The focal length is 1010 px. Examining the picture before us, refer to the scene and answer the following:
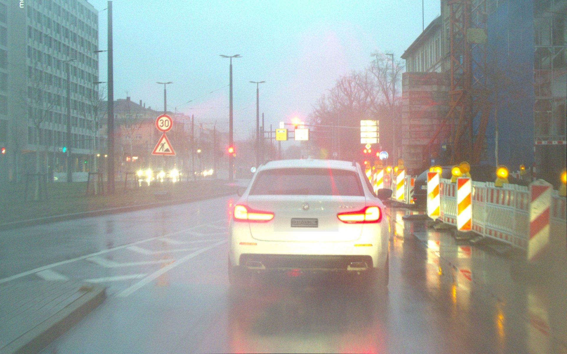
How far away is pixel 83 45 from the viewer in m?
33.3

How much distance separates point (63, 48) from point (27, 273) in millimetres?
21519

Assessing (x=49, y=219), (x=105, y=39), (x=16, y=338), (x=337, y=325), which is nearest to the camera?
(x=16, y=338)

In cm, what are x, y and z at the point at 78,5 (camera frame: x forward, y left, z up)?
(3307, 662, 546)

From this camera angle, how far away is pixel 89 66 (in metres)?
33.4

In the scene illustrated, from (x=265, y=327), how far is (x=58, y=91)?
24.3m

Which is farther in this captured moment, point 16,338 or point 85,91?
point 85,91

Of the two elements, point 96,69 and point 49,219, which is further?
point 96,69

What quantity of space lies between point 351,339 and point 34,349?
3.82 m

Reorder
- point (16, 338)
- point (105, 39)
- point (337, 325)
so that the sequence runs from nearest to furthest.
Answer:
point (16, 338) → point (337, 325) → point (105, 39)

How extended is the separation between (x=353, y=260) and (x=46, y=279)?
339 cm

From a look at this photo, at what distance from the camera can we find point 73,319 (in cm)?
867

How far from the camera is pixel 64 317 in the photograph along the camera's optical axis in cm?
864

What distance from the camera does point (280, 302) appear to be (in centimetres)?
1032

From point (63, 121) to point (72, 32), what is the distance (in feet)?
9.69

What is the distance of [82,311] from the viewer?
899 centimetres

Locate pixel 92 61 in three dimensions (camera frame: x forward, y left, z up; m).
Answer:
(33.28, 6.23, 3.65)

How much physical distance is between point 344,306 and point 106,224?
2410 cm

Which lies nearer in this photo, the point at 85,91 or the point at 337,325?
the point at 337,325

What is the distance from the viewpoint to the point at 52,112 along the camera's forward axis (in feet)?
120

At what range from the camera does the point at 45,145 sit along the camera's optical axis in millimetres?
36458

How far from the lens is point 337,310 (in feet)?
33.9

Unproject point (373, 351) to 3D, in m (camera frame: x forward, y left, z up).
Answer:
(10.31, -0.93, -1.80)
